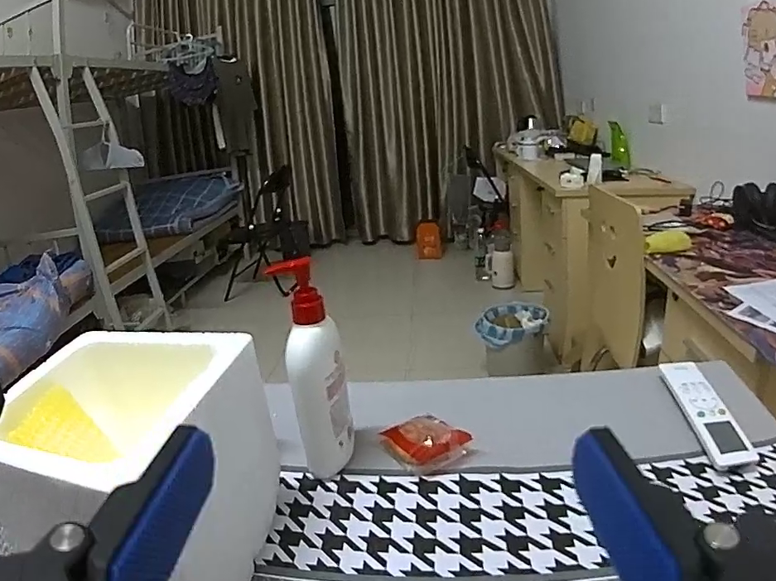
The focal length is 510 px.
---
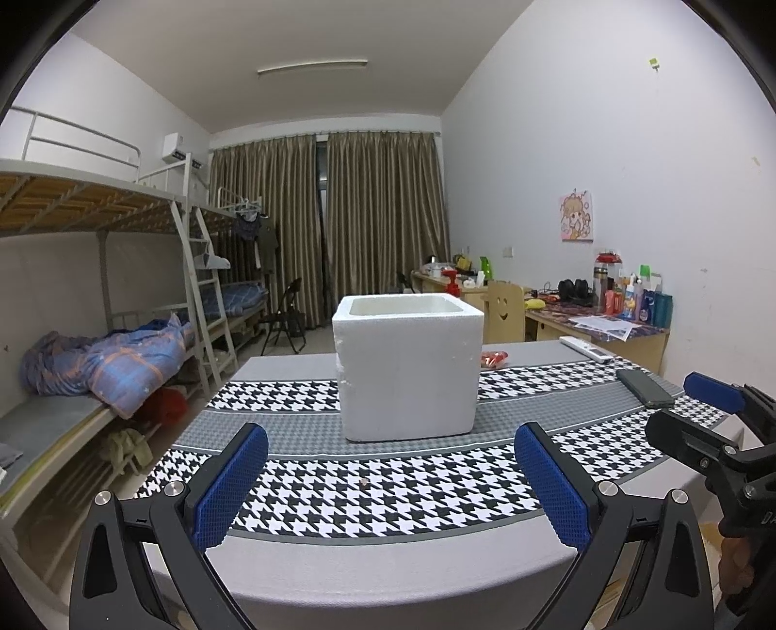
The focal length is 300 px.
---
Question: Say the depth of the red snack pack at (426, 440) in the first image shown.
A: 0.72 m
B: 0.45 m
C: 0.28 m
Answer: B

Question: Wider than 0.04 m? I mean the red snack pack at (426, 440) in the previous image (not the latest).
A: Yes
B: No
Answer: A

